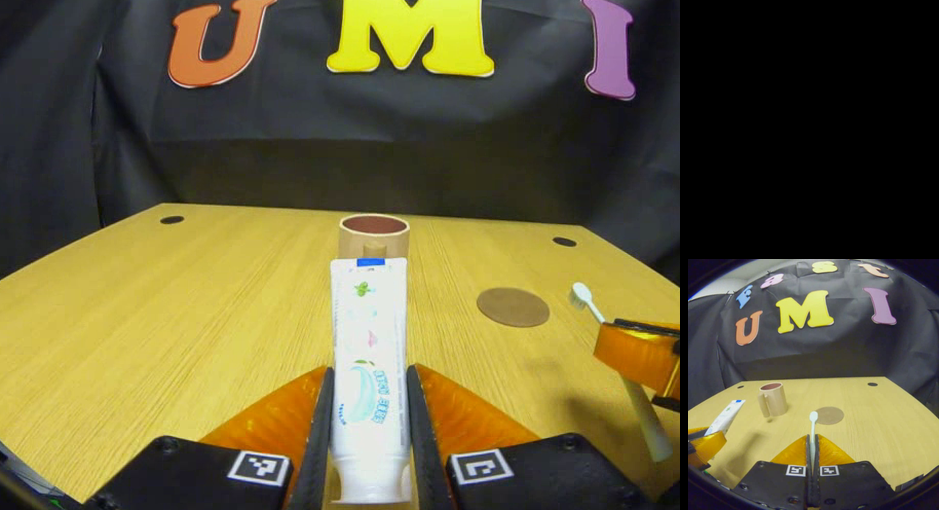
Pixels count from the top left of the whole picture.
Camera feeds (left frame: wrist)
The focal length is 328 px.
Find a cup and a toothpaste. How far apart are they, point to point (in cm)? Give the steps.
Cup: pixel (375, 236), depth ≈ 30.9 cm
Toothpaste: pixel (370, 375), depth ≈ 12.1 cm
Difference in the image plane ≈ 6.5 cm
Depth difference = 30.9 - 12.1 = 18.8 cm
Total distance = √(difference in the image plane² + depth difference²) = √(6.5² + 18.8²) = 19.9 cm
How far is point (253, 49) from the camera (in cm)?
57.6
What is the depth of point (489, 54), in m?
0.54
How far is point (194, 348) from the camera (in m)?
0.26
